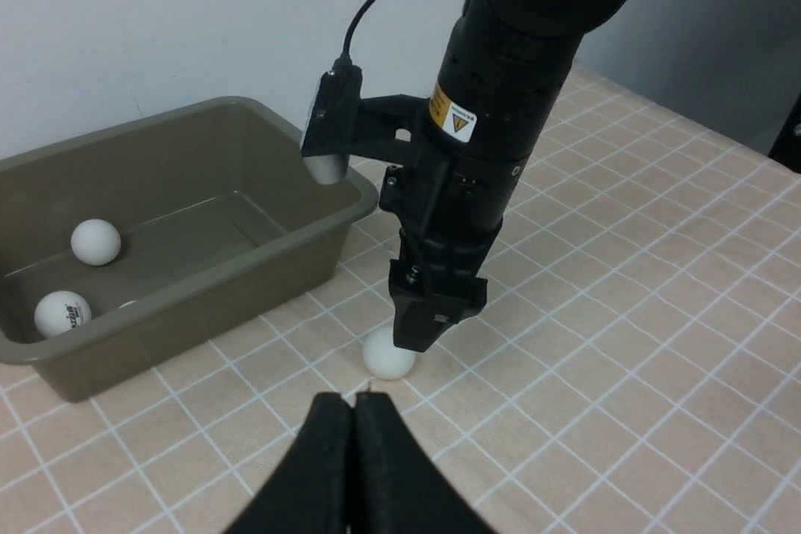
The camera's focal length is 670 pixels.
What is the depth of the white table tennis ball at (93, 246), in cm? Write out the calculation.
True size ≈ 4.0 cm
Endpoints: (85, 263), (106, 222)
Apparent size = √((106 - 85)² + (263 - 222)²) = 46 px
Depth = focal length · true size / apparent size = 670 · 4.0 / 46 = 58.3 cm
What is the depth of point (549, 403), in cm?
50.7
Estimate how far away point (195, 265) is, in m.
0.60
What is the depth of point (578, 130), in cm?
85.4
